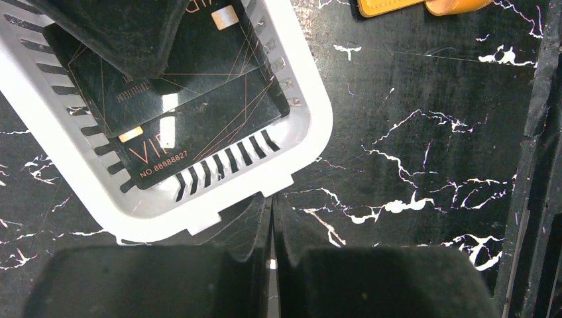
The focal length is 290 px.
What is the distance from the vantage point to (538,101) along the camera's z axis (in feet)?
0.637

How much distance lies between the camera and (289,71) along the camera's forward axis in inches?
4.87

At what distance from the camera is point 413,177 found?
18.2 centimetres

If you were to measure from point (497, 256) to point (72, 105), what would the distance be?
277mm

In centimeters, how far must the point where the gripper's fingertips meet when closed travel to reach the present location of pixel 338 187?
4.7

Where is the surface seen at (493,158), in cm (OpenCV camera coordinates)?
(14.6, -0.2, 19.1)

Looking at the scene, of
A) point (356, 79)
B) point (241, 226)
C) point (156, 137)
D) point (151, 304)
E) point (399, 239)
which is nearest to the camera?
point (151, 304)

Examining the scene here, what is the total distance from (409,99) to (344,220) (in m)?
0.084

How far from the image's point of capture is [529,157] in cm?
20.0

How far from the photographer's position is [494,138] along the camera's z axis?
0.188 metres

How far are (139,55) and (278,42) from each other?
0.054 m

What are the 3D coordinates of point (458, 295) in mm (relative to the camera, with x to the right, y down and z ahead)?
(19, 14, 30)

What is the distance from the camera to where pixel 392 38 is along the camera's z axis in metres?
0.163

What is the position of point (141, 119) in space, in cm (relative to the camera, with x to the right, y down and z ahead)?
(-6.4, -2.0, 13.5)

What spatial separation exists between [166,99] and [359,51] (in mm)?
108

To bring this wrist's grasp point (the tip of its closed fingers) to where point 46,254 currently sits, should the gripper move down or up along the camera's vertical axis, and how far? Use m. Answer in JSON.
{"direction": "down", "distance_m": 0.032}

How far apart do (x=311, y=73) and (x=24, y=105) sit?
0.109 metres

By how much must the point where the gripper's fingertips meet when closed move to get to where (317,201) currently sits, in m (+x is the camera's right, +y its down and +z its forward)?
(0.027, 0.006, 0.023)

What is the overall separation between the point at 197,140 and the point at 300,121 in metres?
0.052

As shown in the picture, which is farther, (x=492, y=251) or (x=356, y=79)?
(x=492, y=251)

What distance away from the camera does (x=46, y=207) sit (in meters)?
0.146

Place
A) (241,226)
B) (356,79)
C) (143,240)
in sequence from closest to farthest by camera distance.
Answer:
1. (241,226)
2. (143,240)
3. (356,79)

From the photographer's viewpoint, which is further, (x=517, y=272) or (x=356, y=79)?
(x=517, y=272)

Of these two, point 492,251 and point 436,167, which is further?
point 492,251

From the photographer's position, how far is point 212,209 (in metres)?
0.121

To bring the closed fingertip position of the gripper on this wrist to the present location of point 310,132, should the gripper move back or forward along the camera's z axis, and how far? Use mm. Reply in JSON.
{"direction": "back", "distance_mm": 26}

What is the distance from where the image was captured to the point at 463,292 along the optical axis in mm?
30
